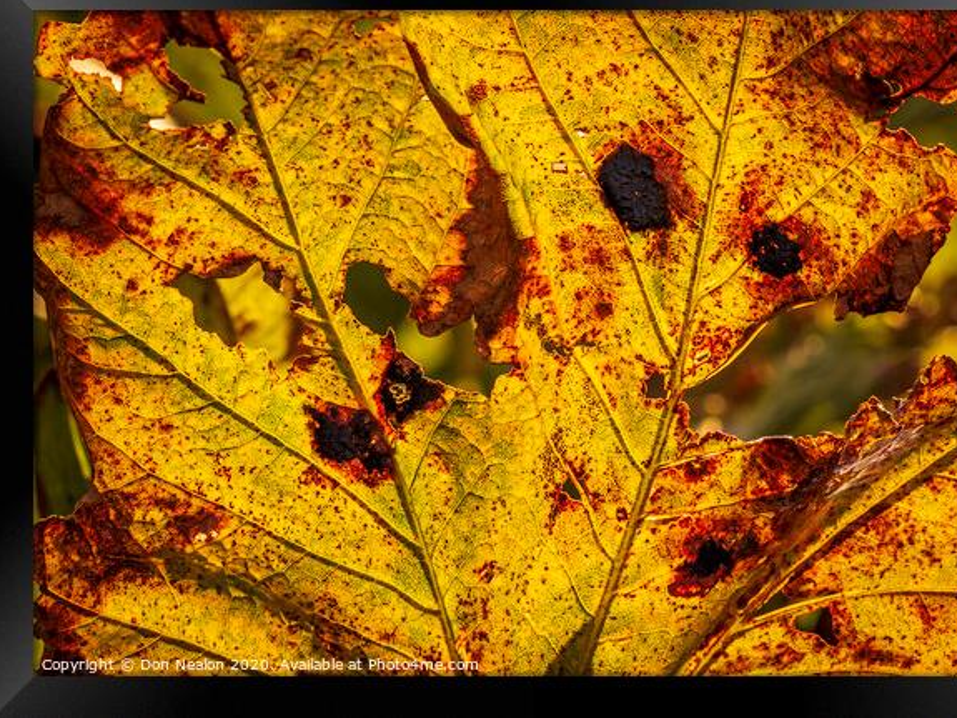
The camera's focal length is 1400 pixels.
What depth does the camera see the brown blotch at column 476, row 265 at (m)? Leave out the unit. 0.196
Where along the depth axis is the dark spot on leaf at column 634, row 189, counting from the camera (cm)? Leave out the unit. 19.6
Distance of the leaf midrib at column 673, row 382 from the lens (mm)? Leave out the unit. 194
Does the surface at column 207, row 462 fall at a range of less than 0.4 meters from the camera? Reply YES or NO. YES.
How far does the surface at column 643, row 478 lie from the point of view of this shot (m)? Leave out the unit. 0.196
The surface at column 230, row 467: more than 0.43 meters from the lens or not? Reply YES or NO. NO.
